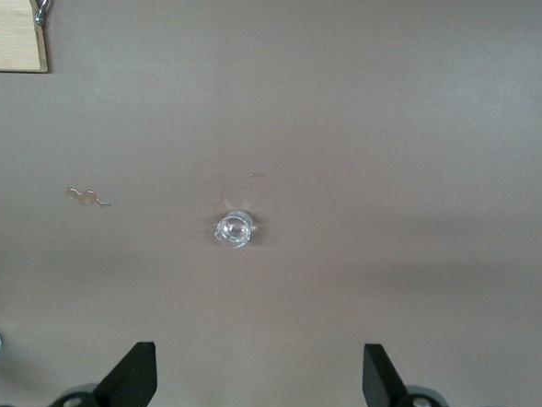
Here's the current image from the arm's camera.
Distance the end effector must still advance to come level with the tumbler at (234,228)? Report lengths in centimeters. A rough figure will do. 41 cm
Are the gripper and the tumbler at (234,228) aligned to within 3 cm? no
